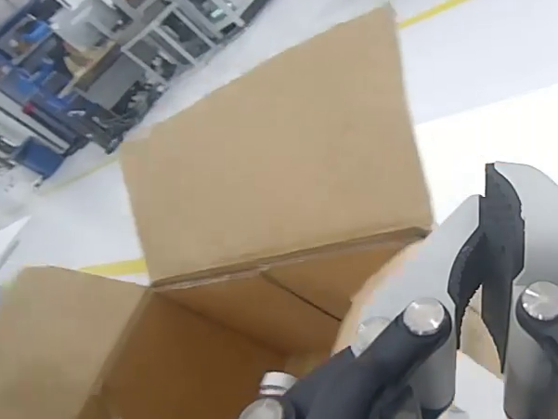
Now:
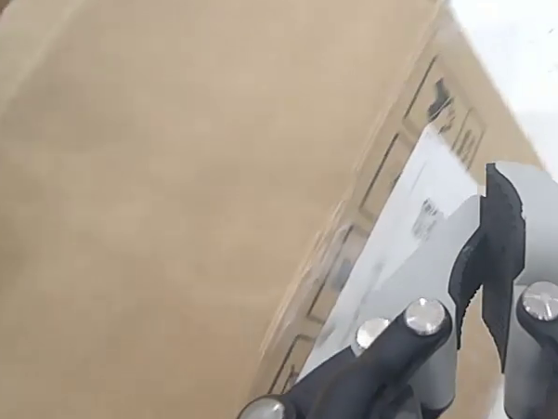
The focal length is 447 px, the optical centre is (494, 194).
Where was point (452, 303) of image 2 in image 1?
on the gripper
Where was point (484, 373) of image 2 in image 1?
out of view
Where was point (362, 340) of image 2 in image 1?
on the gripper
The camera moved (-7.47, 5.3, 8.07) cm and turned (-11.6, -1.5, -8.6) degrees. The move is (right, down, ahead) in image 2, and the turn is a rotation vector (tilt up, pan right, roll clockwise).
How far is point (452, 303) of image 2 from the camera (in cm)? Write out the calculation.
Same point in image 1: it moves with the camera, so can't triangulate
Depth by eye: about 9.5 cm
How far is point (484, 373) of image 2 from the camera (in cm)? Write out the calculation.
Same point in image 1: out of view, so can't triangulate
Depth by eye: about 23.2 cm
